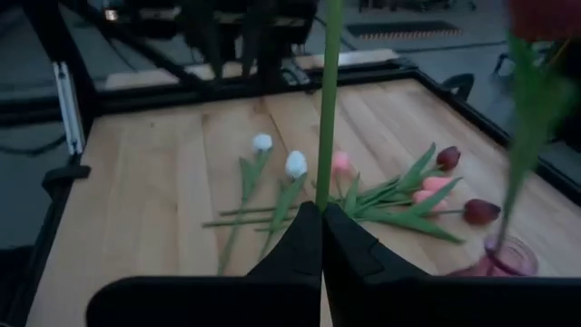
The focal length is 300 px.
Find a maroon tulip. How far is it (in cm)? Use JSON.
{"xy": [481, 212], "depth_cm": 39.7}
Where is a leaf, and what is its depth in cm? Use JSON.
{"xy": [414, 222], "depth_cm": 39.3}
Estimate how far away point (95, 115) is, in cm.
55.8
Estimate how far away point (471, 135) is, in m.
0.560
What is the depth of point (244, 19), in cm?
29.7
